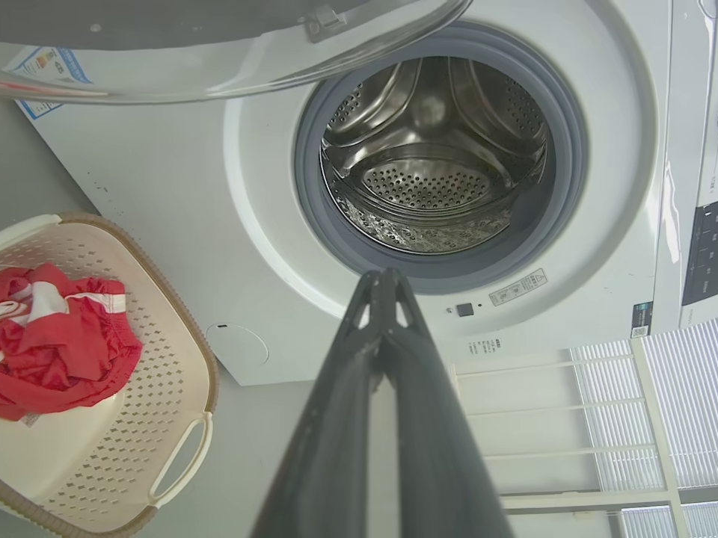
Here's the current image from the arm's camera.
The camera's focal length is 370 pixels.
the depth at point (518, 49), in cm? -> About 34.7 centimeters from the camera.
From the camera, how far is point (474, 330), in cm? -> It's 55.8 centimeters away.
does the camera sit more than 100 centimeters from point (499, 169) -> no
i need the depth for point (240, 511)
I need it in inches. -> Close to 28.4 inches.
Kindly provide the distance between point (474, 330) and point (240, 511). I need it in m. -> About 0.572 meters, straight-line.
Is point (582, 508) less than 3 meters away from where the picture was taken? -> yes
